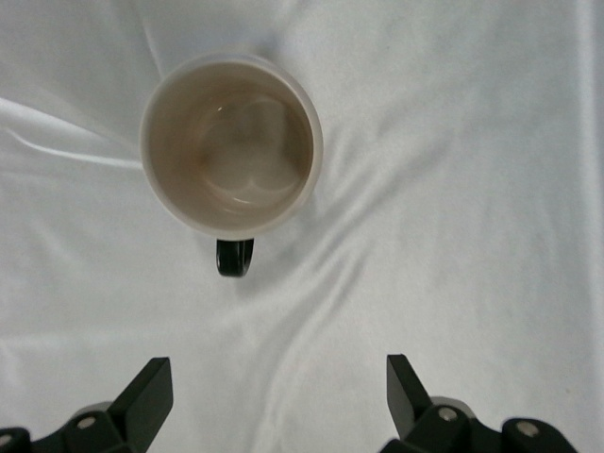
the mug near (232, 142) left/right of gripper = left
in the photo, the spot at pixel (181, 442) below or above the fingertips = below
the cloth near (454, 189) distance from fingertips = 0.186 meters
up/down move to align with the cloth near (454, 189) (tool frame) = up 0.076 meters
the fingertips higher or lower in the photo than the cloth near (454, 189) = lower
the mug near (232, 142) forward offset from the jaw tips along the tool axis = 0.109 meters
